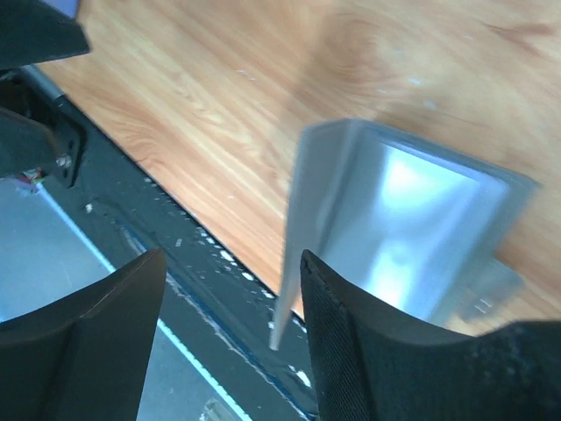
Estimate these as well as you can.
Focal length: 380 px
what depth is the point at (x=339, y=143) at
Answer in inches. 8.5
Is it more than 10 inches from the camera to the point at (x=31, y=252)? yes
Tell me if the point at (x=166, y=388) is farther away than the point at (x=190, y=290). yes
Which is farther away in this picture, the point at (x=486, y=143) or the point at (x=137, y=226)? point at (x=137, y=226)
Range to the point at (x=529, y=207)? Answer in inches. 7.3
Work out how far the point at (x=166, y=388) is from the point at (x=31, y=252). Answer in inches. 10.1
